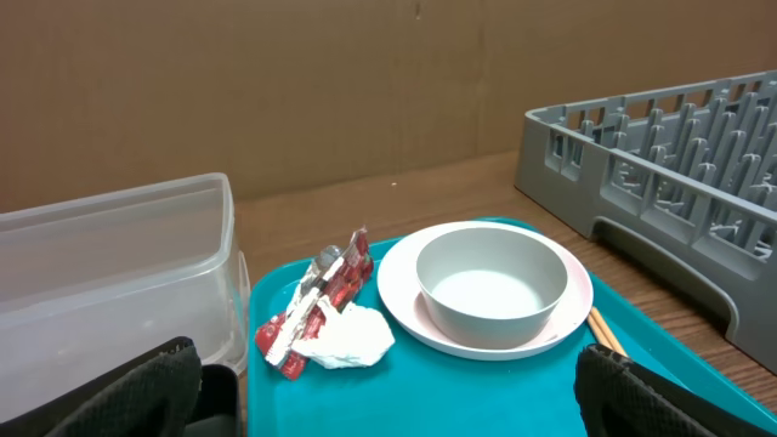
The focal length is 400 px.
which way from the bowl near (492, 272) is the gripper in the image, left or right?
left
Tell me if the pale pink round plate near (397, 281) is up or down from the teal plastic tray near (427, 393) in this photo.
up
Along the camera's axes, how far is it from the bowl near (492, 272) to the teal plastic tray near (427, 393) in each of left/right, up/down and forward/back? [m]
0.071 meters to the left, 0.073 meters down, 0.097 meters back
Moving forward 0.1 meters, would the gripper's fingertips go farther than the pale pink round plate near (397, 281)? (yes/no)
no
